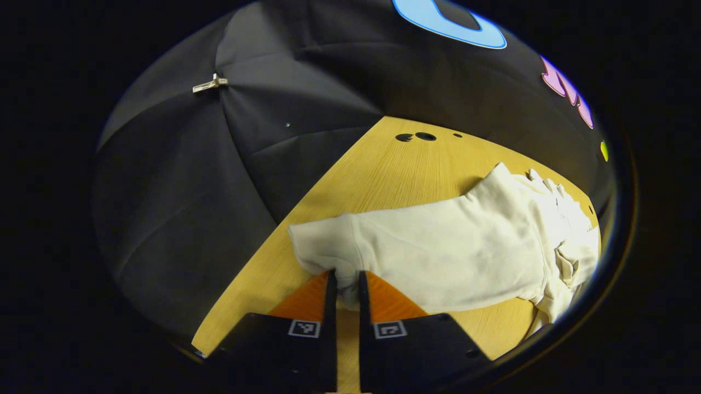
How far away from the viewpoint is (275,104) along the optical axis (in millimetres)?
377

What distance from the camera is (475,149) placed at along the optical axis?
33.3cm

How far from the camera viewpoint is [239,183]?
1.495 feet

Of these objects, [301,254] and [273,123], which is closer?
[301,254]

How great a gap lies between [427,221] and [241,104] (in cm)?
51.8

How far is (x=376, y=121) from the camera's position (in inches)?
19.34

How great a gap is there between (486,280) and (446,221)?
0.312ft

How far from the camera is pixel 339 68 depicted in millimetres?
347

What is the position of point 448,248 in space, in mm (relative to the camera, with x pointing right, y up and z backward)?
(104, -57, -157)

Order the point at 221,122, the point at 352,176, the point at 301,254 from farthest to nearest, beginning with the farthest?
the point at 221,122 → the point at 352,176 → the point at 301,254

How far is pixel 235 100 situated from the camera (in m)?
0.319

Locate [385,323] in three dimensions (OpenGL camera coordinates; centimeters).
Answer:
(1.7, -6.7, -6.3)

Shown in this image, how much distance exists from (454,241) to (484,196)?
0.096m

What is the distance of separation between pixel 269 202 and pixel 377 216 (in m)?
0.476

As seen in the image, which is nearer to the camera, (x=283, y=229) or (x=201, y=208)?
(x=283, y=229)

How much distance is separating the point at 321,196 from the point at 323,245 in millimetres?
97

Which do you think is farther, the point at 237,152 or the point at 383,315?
the point at 237,152

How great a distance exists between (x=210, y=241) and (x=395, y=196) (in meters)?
0.558

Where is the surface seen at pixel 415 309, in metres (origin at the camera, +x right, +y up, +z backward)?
(0.038, -0.071, -0.078)

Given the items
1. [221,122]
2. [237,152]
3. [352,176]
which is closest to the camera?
[352,176]

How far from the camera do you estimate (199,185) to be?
34.9cm

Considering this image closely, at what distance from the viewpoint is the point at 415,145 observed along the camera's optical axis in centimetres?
33.6

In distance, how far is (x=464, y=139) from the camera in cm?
37.5
